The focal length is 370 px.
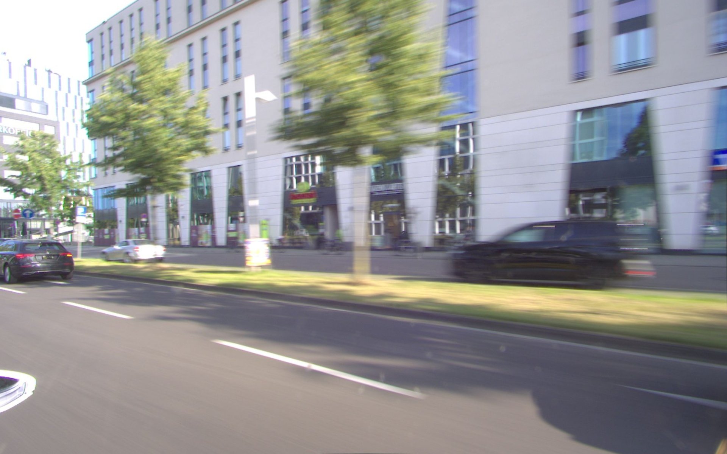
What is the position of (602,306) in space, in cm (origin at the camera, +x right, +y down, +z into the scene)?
(439, 128, 685)

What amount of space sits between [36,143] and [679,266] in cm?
3039

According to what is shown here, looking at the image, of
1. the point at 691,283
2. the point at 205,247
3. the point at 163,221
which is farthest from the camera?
the point at 163,221

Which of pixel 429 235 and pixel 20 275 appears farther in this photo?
pixel 429 235

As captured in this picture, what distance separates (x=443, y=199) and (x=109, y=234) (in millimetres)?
40859

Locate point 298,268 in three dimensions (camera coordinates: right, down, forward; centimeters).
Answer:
(-286, 144, 1622)

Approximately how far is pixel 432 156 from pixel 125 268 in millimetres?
16643

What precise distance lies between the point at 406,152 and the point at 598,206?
15.9m

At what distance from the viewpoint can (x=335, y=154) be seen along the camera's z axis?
1035 cm

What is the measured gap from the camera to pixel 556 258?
8814 mm

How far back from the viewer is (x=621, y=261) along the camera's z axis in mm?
8135

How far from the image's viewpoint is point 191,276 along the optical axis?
1217cm

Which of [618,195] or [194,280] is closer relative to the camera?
[194,280]

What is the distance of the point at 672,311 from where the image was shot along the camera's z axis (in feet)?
20.7

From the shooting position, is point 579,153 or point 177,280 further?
point 579,153

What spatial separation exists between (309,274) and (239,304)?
16.7 feet

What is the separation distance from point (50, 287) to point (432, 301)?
37.7ft

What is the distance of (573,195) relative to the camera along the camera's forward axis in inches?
795

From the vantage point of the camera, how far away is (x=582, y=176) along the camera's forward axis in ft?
60.3

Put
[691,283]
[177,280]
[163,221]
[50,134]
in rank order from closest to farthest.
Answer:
1. [691,283]
2. [177,280]
3. [50,134]
4. [163,221]

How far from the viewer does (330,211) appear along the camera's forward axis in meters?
27.7

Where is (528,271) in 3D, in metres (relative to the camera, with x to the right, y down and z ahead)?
(4.02, 0.87, 9.10)

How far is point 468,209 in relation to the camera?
24582 mm
